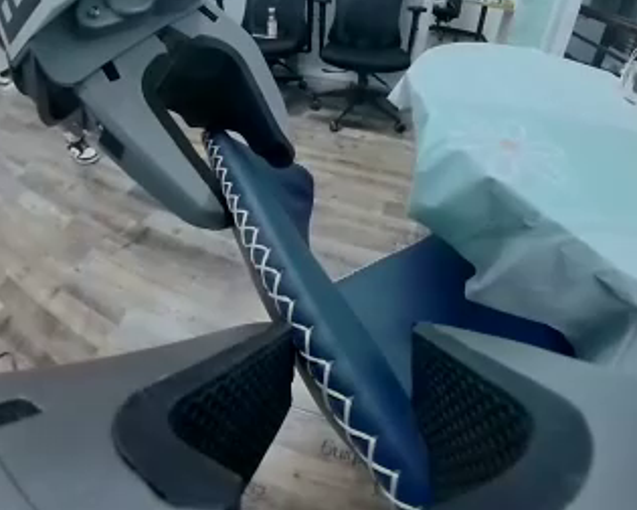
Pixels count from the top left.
**Question:** Can you estimate how far the point at (180, 15) is from the point at (369, 191)? In centimetres, please. Digits only.
**Answer:** 129.6

**Question:** Can you estimate how far the point at (334, 357) is from the point at (233, 41)? In centimetres, please. Digits only.
**Answer:** 17.4

**Question:** Can you estimate how far the point at (393, 100) is from the point at (185, 334)? In centimetres, please. Digits only.
**Answer:** 89.1

**Question:** Please report the distance between the lens and the point at (369, 191). In centimetres, please. Digits only.
**Answer:** 136.8

**Question:** How far is the point at (350, 373) from where the picture was taken? In centimetres, please. Digits only.
**Answer:** 9.8

**Question:** Give me the depth of the point at (334, 357). In centimetres, please. Digits only.
**Answer:** 10.1

